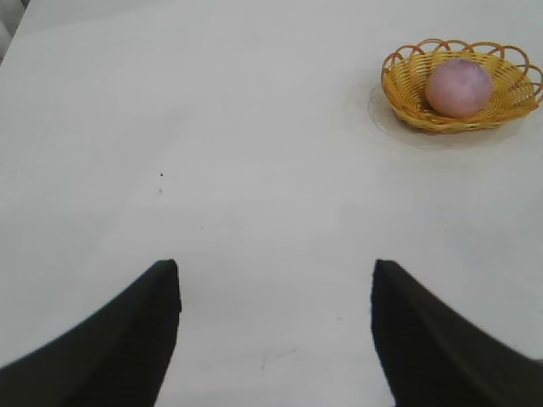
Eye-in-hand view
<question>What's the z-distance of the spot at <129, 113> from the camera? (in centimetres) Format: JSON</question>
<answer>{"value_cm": 41.0}</answer>
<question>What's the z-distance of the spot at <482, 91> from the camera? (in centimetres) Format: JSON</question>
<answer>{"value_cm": 38.6}</answer>
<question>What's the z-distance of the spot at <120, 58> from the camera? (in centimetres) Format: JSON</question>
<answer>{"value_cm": 46.1}</answer>
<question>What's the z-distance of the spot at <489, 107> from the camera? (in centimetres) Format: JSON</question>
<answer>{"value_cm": 42.0}</answer>
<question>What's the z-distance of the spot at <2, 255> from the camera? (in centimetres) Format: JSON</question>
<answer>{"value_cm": 31.8}</answer>
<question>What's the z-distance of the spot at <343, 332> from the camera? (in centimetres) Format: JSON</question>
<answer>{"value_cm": 29.2}</answer>
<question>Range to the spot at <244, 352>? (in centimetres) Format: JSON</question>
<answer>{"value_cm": 28.3}</answer>
